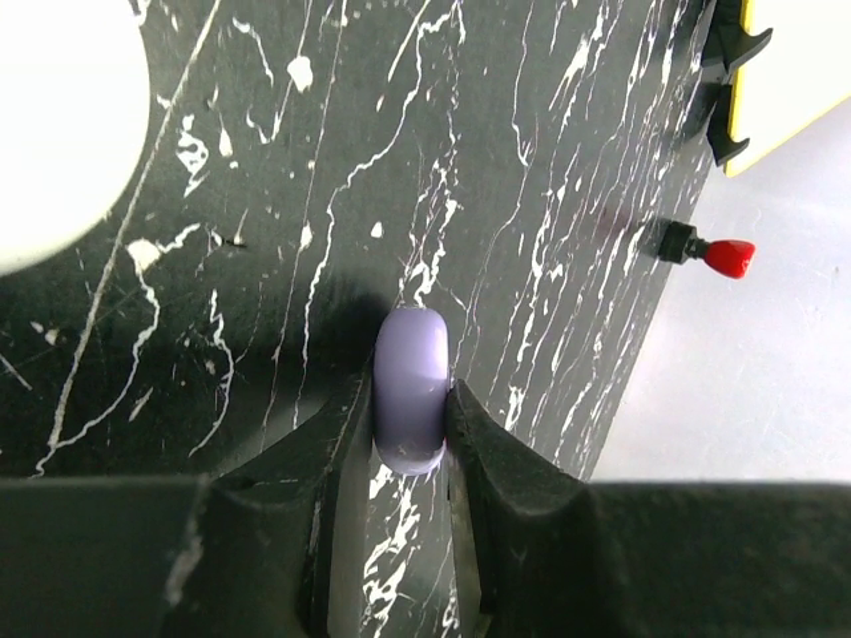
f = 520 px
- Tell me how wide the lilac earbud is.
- 1.9 cm
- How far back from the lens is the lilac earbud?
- 13.5 cm
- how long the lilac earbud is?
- 4.5 cm
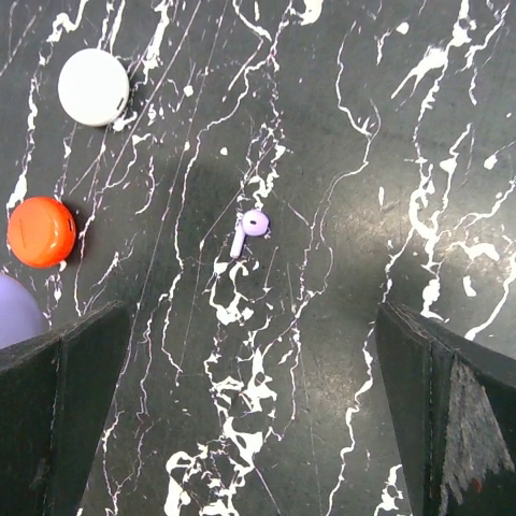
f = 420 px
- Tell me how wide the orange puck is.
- 4.8 cm
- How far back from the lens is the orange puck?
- 28.6 cm
